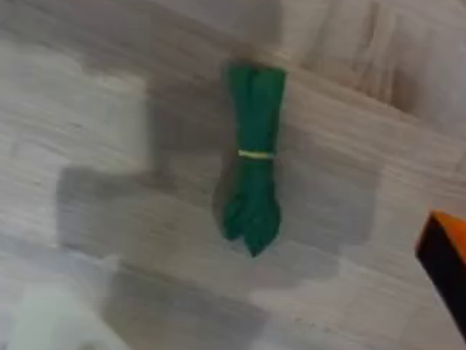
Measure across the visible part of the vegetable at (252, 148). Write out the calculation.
Real size ≈ 10.6 cm
Edges: (250, 253), (255, 63)
Apparent size = √((255 - 250)² + (253 - 63)²) = 190 px
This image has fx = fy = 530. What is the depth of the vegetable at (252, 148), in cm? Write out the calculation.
Depth = focal length × real size / apparent size = 530 × 10.6 / 190 = 29.6 cm
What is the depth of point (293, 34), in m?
0.30
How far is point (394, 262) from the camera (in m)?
0.33
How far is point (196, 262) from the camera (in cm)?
31.4
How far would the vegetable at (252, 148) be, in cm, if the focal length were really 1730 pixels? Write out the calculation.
Depth = focal length × real size / apparent size = 1730 × 10.6 / 190 = 96.5 cm
